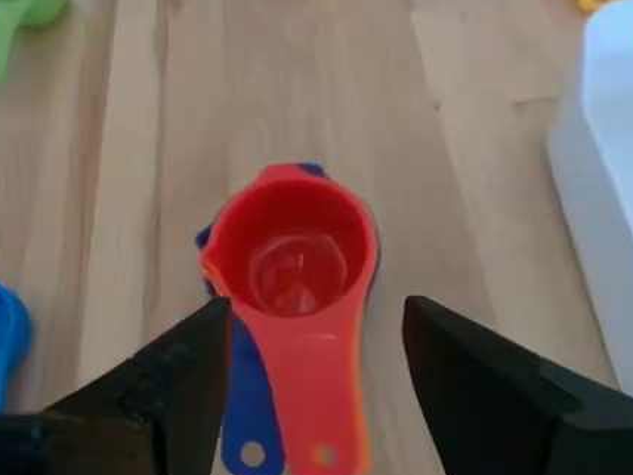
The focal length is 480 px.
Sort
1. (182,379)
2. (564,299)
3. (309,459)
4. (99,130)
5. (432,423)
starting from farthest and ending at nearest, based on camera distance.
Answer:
(99,130) → (564,299) → (309,459) → (432,423) → (182,379)

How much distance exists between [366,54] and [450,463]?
308 mm

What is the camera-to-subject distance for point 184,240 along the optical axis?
0.289 m

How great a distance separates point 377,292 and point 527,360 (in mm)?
191

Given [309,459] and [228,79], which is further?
[228,79]

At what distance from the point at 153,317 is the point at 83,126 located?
16.3 cm

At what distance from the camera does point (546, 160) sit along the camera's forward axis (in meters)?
0.296

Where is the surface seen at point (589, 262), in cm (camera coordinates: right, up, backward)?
(13.8, -1.3, -25.8)

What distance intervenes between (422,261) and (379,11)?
0.667ft

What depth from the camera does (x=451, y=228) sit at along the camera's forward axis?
0.922 feet

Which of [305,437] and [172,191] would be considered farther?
[172,191]

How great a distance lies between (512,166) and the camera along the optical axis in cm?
29.6

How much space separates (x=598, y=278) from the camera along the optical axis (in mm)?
249

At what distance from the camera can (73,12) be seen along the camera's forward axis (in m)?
0.392

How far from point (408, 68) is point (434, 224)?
0.121 m

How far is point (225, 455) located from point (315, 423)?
1.68 inches

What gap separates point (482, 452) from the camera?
77 millimetres

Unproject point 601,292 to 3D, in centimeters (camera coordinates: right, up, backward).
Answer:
(13.9, -2.7, -24.9)

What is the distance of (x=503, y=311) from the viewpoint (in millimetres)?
258

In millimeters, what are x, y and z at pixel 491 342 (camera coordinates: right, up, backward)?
(29, -18, -83)

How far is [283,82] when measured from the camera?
339 mm

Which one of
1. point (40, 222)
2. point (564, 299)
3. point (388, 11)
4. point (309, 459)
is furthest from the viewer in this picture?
point (388, 11)

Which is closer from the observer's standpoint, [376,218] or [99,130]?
[376,218]
